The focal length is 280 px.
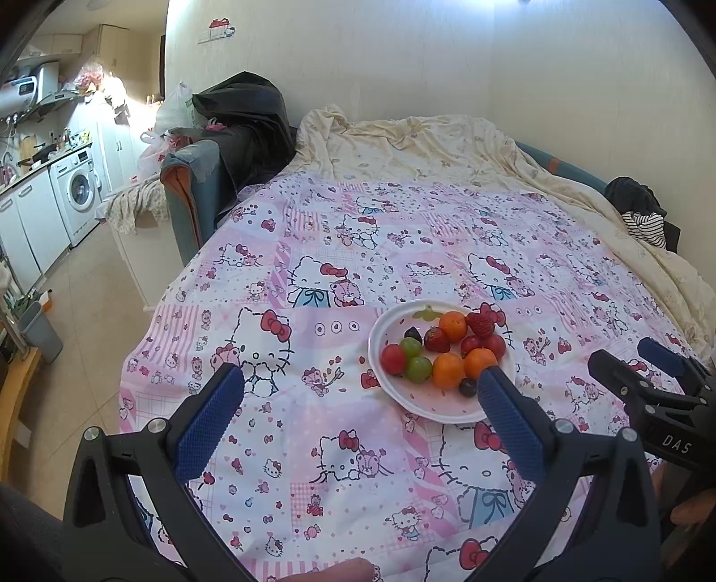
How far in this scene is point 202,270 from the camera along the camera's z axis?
0.37m

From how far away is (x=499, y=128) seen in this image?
4.501ft

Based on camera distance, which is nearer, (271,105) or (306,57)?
(271,105)

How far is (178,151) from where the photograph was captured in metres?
0.39

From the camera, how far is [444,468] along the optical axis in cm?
22.6

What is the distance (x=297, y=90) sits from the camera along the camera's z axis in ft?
3.95

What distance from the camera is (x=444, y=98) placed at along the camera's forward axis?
53.59 inches

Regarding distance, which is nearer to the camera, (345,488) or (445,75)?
(345,488)

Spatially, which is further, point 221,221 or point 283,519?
point 221,221

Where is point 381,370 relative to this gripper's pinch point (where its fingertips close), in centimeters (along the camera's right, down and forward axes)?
(2.5, 6.1, 17.5)

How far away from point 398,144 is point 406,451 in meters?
1.39

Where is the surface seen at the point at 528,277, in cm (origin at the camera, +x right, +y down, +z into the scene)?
(33.8, -1.9, 48.0)

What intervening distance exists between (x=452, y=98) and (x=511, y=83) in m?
0.42

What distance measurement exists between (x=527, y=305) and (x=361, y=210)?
16.91 inches

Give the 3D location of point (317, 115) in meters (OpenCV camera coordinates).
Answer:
(-0.223, -0.889, 1.220)

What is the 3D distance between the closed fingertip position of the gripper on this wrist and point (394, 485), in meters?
0.17

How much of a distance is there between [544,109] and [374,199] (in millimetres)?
1250

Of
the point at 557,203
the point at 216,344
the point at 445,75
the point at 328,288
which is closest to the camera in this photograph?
the point at 216,344

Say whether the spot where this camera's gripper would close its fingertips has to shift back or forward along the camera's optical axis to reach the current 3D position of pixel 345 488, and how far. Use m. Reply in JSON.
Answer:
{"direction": "forward", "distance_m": 0.074}

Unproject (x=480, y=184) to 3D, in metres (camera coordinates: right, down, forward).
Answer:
(0.507, -0.434, 1.027)

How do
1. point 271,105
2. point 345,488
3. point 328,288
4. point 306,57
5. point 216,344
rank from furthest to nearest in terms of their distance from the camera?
1. point 306,57
2. point 271,105
3. point 328,288
4. point 216,344
5. point 345,488

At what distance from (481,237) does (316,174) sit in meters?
0.56

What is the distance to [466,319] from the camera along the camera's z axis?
0.36m

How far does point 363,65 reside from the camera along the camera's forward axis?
3.900ft

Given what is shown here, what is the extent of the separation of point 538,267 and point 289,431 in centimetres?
56.7

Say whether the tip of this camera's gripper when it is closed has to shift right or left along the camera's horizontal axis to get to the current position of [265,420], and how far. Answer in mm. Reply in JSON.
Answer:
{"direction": "left", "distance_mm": 92}

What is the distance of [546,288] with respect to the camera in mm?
452
